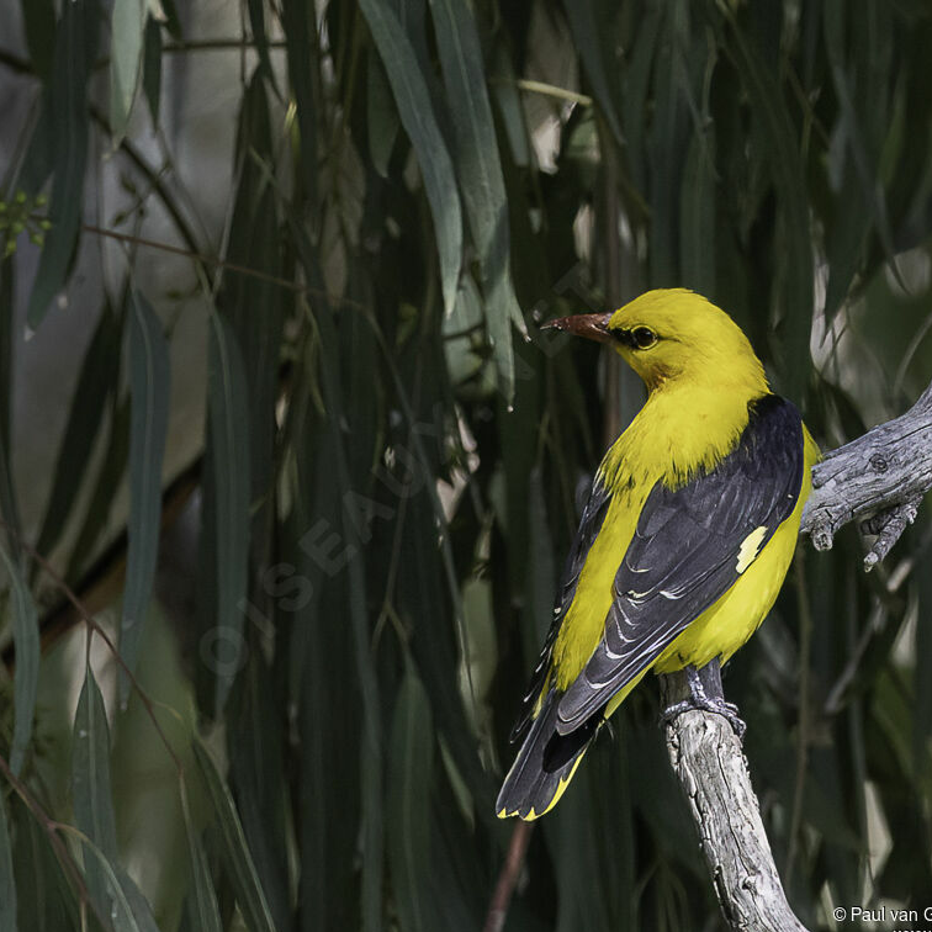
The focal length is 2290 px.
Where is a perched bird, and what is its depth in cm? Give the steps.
Position in the image: (667, 535)
Endpoints: (535, 816), (735, 327)
Span in the image = √((735 − 535)² + (816 − 327)²) = 528 px
Physical span ≈ 18.2 cm
Depth = focal length × physical span / span in the image = 2290 × 18.2 / 528 = 78.9 cm
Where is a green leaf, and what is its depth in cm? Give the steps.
Position in the image: (144, 475)
Endpoints: (122, 702), (141, 294)
Span in the image = √((141 − 122)² + (702 − 294)²) = 408 px
Physical span ≈ 16.6 cm
Depth = focal length × physical span / span in the image = 2290 × 16.6 / 408 = 93.2 cm
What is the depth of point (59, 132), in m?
0.942
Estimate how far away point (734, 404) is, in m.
0.808
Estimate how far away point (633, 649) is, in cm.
75.0
